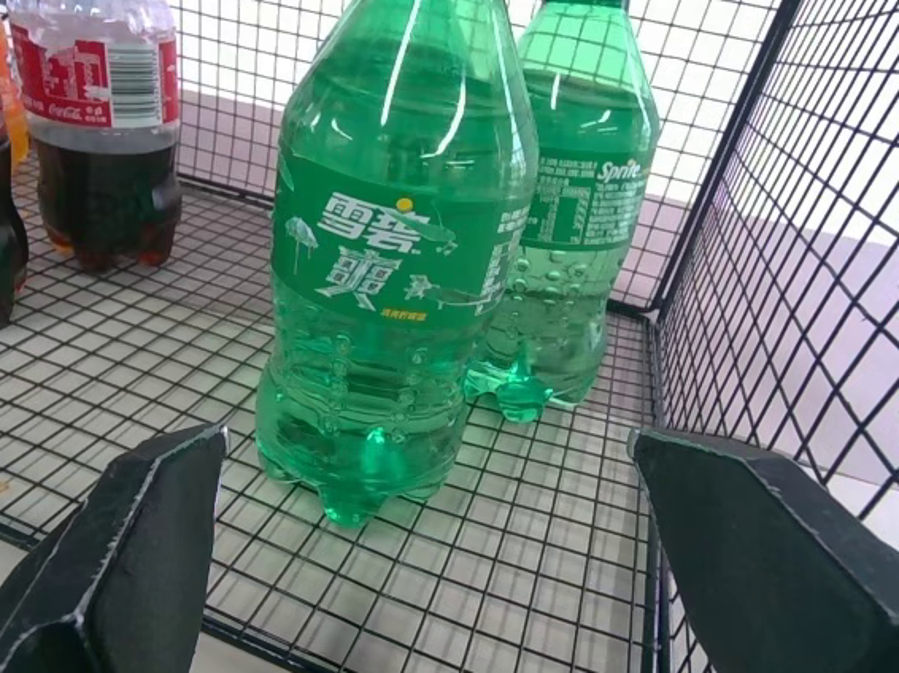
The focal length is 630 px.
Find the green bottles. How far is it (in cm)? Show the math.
Pixel: (401, 265)
Opposite edges: (272, 248), (511, 268)
Size in the image = √((511 − 272)² + (268 − 248)²) = 240 px
Physical size ≈ 6.4 cm
Depth = focal length × physical size ÷ size in the image = 630 × 6.4 ÷ 240 = 16.8 cm
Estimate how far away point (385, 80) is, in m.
0.144
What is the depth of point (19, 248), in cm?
25.0
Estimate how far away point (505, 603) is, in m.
0.187
